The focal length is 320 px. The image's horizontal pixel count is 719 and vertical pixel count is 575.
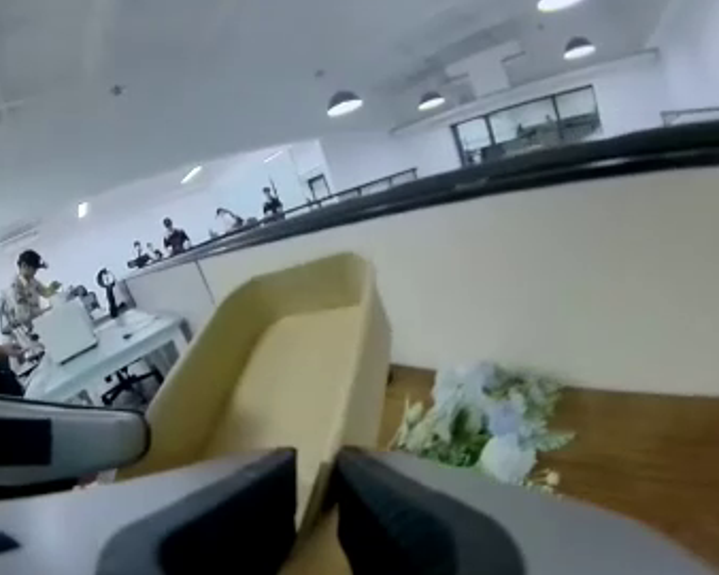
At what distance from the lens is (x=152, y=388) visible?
2437 millimetres

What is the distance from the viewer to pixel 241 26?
2966 mm

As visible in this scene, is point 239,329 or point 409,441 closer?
point 239,329

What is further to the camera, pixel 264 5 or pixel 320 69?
pixel 320 69

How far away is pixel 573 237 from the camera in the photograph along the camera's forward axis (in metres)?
0.324

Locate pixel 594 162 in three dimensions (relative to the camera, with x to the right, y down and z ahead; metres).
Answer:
(0.251, -0.130, 0.295)

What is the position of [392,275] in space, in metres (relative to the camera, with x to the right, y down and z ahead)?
(0.052, -0.018, 0.504)

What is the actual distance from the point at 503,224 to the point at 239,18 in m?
4.093

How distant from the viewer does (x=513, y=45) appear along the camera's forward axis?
4354 mm

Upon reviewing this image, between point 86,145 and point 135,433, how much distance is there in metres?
4.457

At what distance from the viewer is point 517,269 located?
378mm

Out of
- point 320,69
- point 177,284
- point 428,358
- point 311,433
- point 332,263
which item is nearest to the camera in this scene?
point 311,433

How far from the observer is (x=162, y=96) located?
3154mm

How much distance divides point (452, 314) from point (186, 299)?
3.747 ft

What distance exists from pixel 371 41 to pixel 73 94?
13.114 ft

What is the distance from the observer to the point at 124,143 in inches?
123.42

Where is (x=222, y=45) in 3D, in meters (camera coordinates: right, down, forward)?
(-1.602, -2.973, 3.155)

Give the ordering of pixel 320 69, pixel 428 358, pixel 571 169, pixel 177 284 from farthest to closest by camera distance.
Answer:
1. pixel 320 69
2. pixel 177 284
3. pixel 428 358
4. pixel 571 169

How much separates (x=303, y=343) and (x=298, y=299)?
2.8 centimetres

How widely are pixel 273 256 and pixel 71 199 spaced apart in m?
4.144

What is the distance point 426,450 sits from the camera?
1.085 ft

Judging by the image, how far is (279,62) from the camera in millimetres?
3923

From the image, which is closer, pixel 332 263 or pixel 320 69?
pixel 332 263
